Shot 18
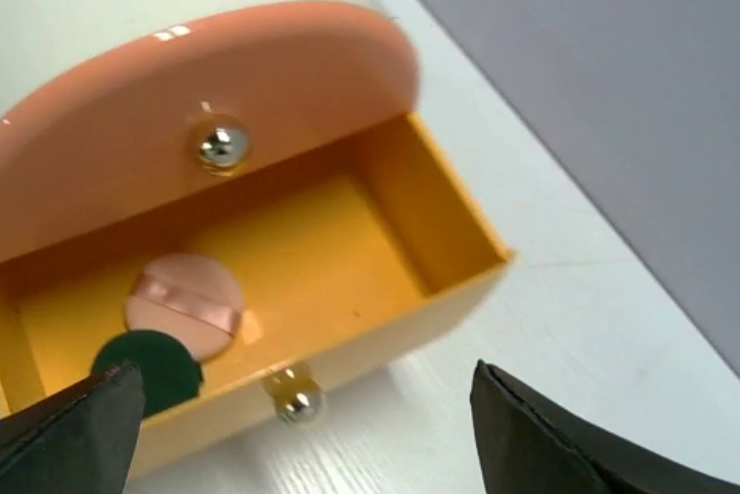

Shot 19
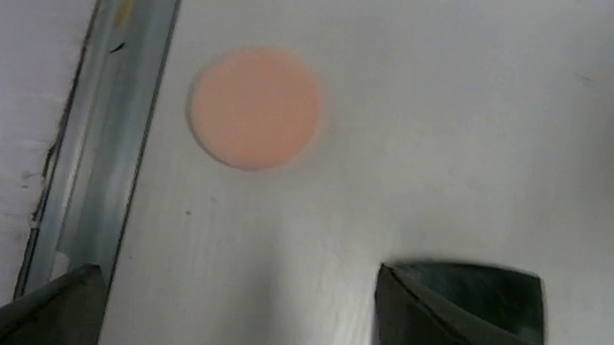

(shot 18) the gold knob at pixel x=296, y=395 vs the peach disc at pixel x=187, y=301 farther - the peach disc
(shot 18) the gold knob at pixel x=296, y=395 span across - 2 cm
